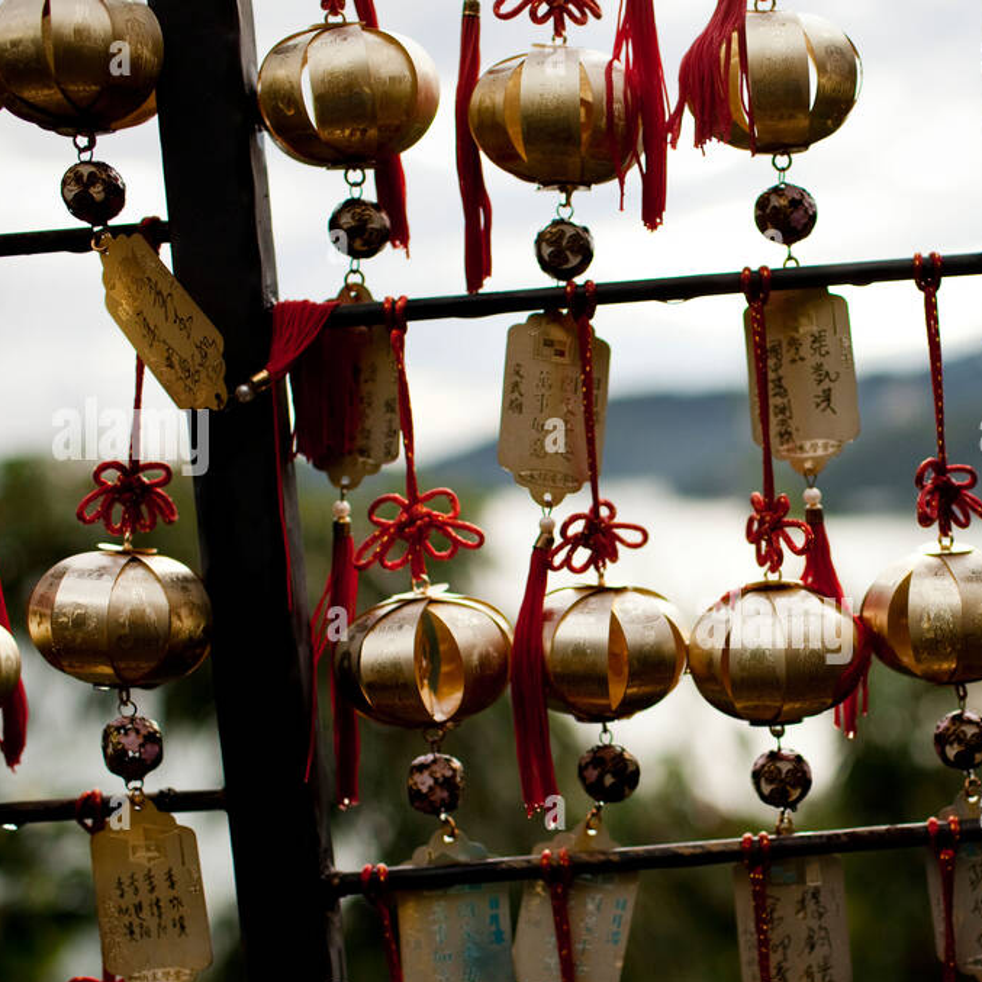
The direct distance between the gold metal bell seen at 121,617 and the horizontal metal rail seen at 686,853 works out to 7.8 inches.
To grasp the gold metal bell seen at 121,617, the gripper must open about 2.3 inches.
